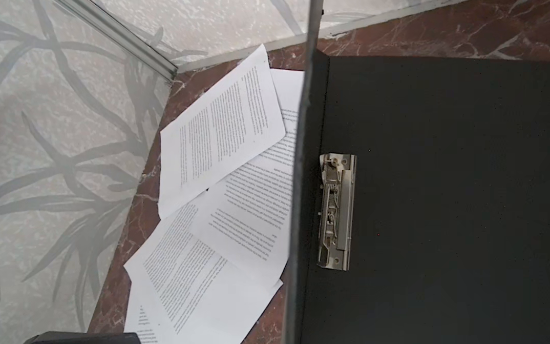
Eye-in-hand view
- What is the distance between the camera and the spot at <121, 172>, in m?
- around 0.814m
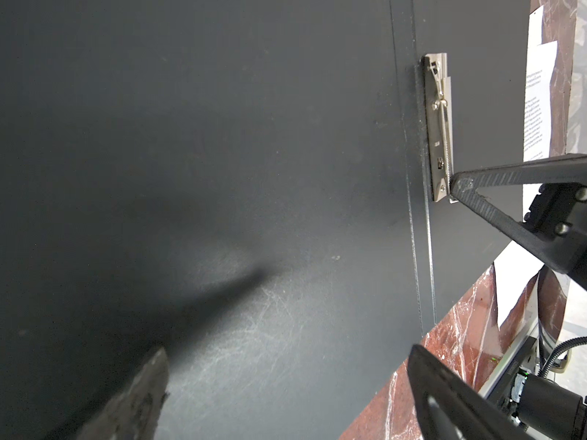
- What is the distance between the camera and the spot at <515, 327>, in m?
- around 0.377m
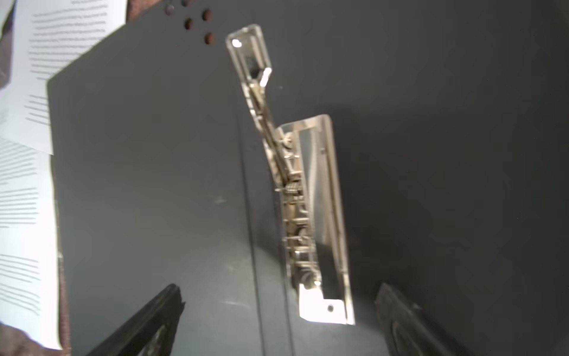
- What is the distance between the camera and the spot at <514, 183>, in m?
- around 0.076m
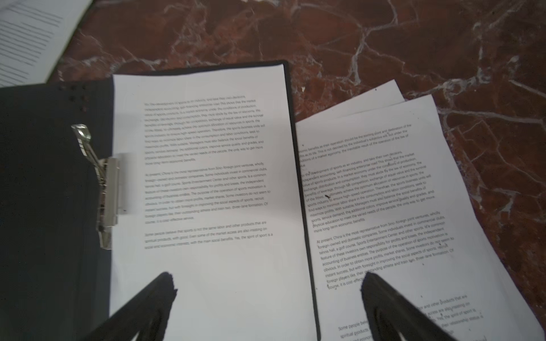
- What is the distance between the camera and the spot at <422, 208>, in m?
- around 0.216m
